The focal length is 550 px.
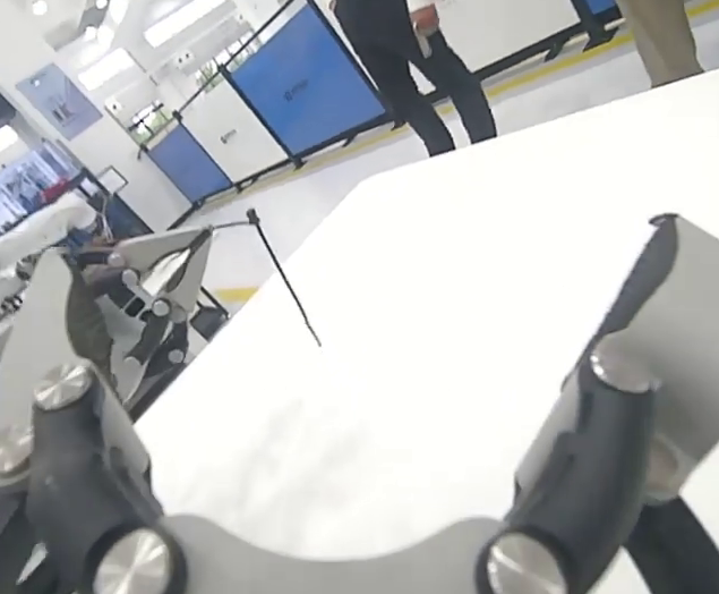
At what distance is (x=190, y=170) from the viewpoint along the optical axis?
5066mm

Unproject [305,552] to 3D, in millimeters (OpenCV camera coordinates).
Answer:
(-31, 150, 331)

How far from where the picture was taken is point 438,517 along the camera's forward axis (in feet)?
0.950

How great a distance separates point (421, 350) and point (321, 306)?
0.190 m

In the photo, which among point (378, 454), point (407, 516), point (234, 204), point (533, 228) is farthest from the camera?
point (234, 204)

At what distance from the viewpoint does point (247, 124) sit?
13.798ft

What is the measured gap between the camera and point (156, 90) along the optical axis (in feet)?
17.126

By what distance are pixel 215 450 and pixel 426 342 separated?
0.740 ft

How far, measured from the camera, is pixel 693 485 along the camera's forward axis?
0.735ft

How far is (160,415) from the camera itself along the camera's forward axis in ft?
2.024

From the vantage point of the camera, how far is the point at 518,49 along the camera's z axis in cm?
251.5

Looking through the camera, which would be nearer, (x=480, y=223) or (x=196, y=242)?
(x=196, y=242)

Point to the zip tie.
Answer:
(288,283)

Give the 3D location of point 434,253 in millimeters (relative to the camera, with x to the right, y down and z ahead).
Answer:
(77, -49, 499)

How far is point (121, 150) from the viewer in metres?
4.749

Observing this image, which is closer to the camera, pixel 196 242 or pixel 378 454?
pixel 196 242

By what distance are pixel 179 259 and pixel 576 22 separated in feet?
8.594

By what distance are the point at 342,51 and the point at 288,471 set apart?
324.4 cm
